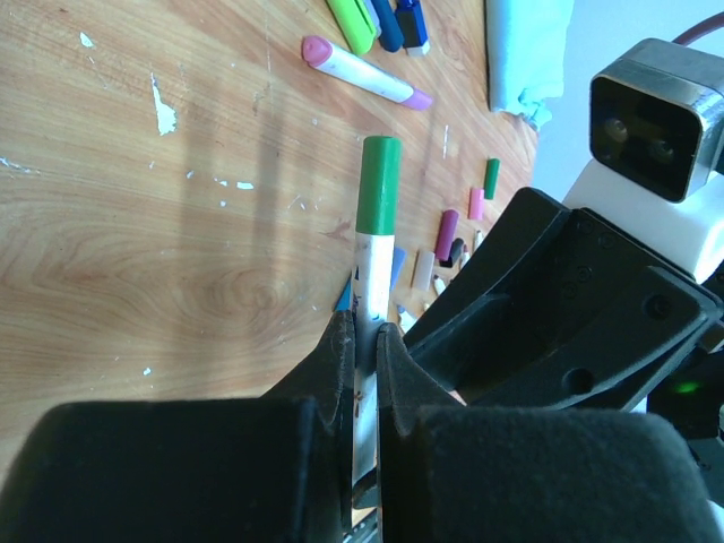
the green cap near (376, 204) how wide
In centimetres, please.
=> Roughly 1.2 cm
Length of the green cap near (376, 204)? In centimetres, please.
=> Roughly 2.9 cm
